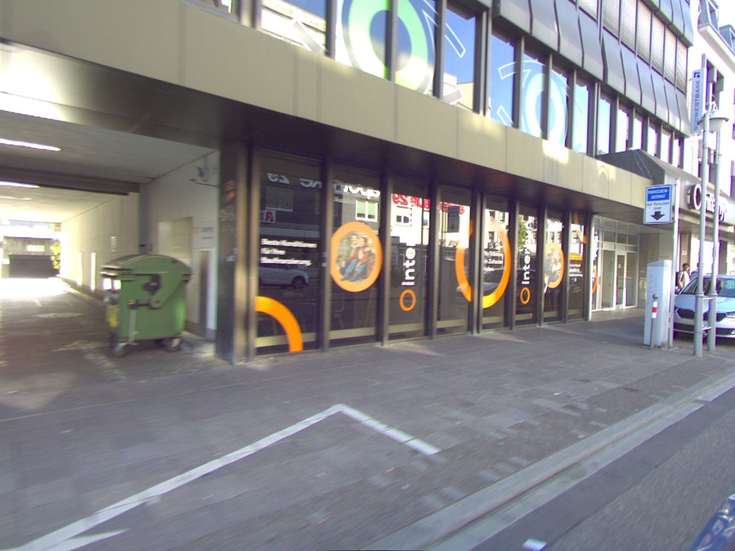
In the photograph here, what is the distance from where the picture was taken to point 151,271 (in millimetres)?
6685

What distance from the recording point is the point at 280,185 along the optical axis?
8962mm

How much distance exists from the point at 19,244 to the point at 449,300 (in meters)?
33.3

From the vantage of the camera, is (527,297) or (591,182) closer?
(591,182)

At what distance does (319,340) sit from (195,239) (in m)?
2.62

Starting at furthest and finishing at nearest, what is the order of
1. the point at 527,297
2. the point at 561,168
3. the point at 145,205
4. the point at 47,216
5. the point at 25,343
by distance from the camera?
1. the point at 47,216
2. the point at 527,297
3. the point at 145,205
4. the point at 561,168
5. the point at 25,343

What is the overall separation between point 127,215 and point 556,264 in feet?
35.8

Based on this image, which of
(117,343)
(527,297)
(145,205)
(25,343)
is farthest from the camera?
(527,297)

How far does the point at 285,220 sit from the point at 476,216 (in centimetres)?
644

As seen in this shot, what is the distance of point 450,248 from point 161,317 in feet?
19.6

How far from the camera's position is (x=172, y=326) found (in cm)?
696

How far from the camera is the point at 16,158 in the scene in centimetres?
813

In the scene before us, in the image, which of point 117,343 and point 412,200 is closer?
point 117,343

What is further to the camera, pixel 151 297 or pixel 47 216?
pixel 47 216

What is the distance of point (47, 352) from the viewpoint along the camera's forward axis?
6.68 metres

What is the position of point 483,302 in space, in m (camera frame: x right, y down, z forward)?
(2.48, 0.55, 9.65)

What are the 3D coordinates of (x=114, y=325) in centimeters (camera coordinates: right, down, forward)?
(-375, 72, 686)

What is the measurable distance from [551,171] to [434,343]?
3735 millimetres

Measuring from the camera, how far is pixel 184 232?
8000mm

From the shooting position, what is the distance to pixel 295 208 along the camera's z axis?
11.4 meters

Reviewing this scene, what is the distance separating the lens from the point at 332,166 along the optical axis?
7526mm

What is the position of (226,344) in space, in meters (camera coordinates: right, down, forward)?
(-1.98, 0.93, 6.46)

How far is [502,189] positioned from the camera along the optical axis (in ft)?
32.8
